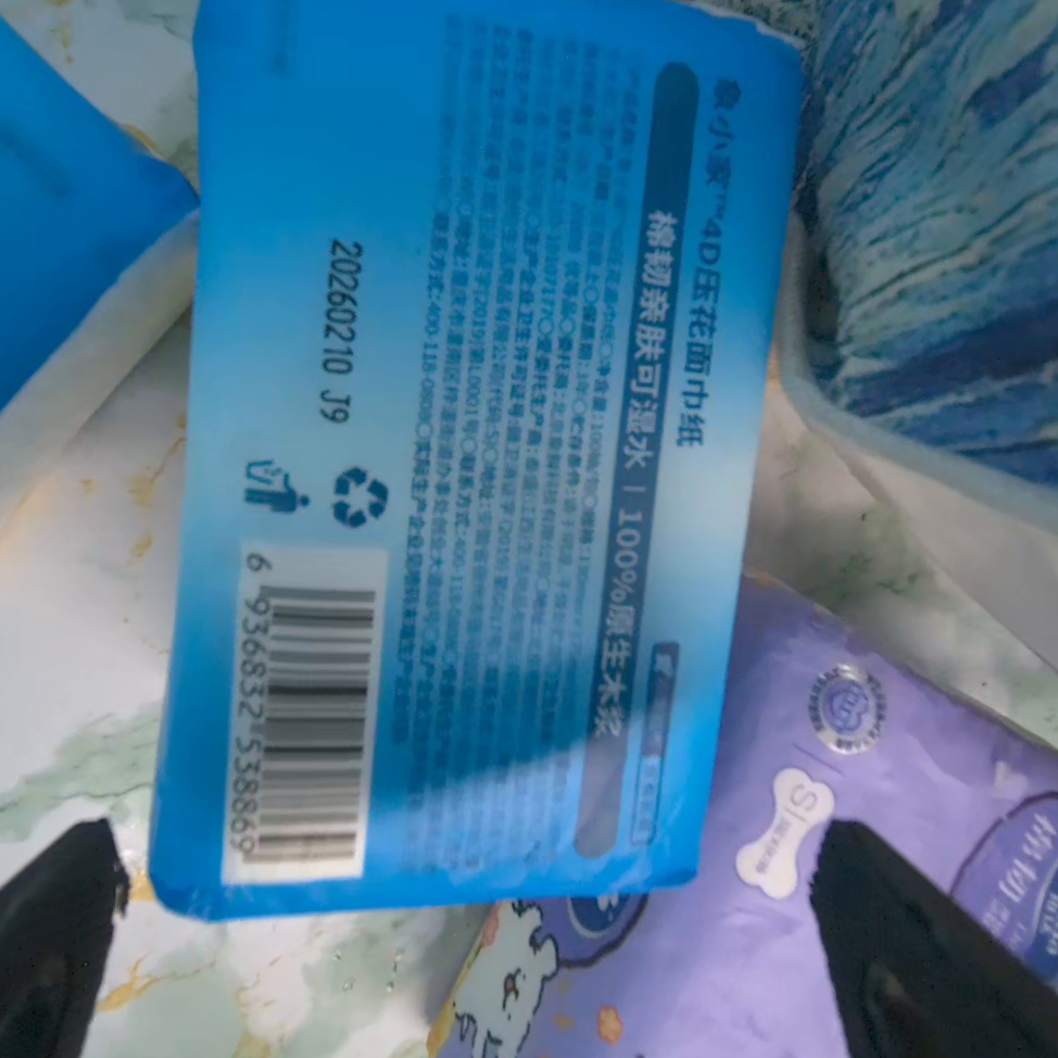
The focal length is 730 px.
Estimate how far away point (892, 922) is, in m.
0.073
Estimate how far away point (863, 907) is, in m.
0.079
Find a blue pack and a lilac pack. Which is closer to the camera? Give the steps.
Blue pack: at (501, 151), depth ≈ 9.5 cm
Lilac pack: at (639, 1016), depth ≈ 13.8 cm
Comparison: 9.5 < 13.8
Closer to the camera: blue pack
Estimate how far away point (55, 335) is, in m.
0.086
